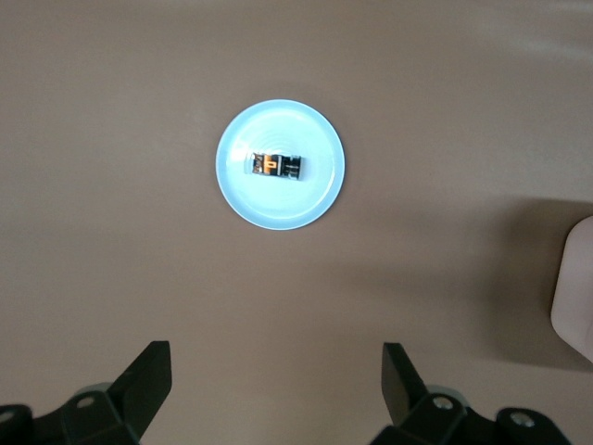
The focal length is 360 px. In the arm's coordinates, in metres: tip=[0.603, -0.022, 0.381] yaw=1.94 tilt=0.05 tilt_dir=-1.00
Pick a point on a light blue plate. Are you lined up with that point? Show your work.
Light blue plate: pixel (272, 127)
Spot straight below the gripper: (305, 242)
Offset right in the picture: about -0.042 m
Offset up in the picture: about 0.171 m
Picture right, in the arm's axes = (cos(yaw), sin(yaw)) = (cos(1.94), sin(1.94)) = (-0.361, 0.933)
Picture up, in the arm's axes = (-sin(yaw), cos(yaw)) = (-0.933, -0.361)
Move = offset right * picture right + offset up * picture up = -0.042 * (-0.361, 0.933) + 0.171 * (-0.933, -0.361) = (-0.144, -0.101) m
Goal = tip + move = (0.603, -0.022) + (-0.144, -0.101) = (0.459, -0.123) m
Length of the move = sqrt((-0.144)^2 + (-0.101)^2) = 0.176 m
Lined up (within 0.02 m)? 0.176 >= 0.02, so no
